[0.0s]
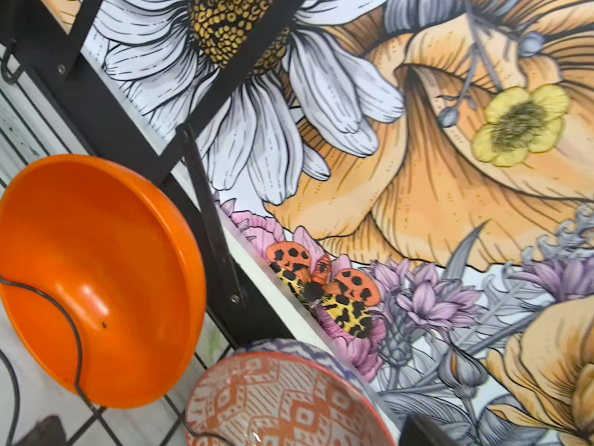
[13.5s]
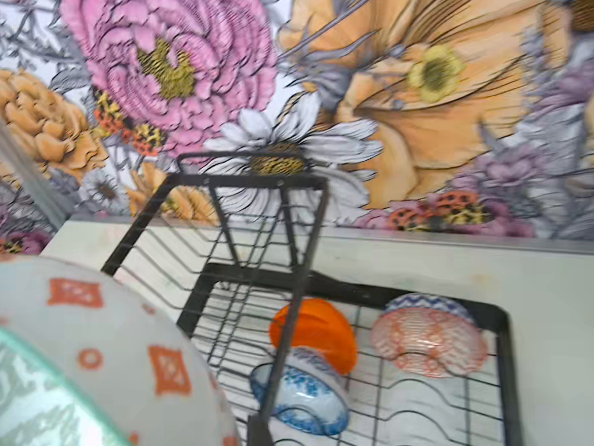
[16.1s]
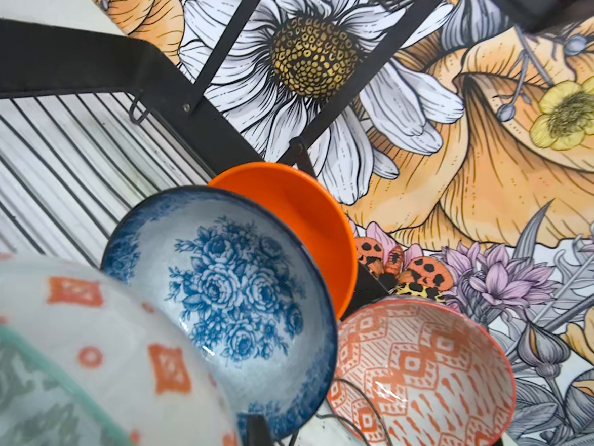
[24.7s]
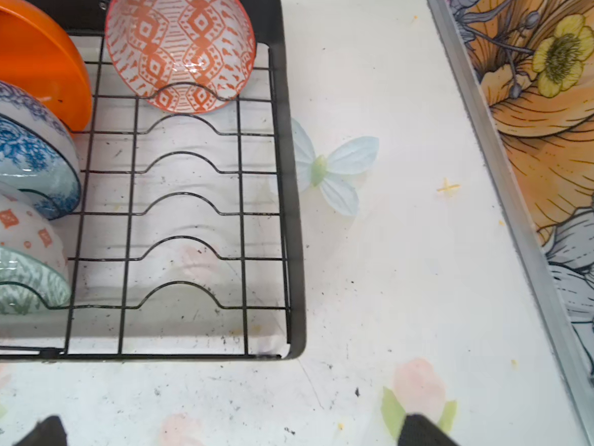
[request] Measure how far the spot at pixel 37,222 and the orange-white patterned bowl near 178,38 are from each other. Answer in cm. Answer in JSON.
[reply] {"answer_cm": 20.4}
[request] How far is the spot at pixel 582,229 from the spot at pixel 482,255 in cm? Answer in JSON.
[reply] {"answer_cm": 11.2}
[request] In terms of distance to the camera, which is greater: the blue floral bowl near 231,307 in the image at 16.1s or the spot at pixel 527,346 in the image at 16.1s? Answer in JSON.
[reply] {"answer": "spot at pixel 527,346 in the image at 16.1s"}
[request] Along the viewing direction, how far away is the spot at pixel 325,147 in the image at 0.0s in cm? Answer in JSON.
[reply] {"answer_cm": 35.2}
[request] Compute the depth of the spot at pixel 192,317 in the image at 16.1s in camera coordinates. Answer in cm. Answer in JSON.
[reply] {"answer_cm": 15.7}
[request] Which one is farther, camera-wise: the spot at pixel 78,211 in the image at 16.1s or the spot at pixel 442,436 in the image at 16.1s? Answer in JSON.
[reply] {"answer": "spot at pixel 442,436 in the image at 16.1s"}
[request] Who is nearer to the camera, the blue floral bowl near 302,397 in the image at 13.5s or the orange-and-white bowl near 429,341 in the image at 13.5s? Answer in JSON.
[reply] {"answer": "blue floral bowl"}
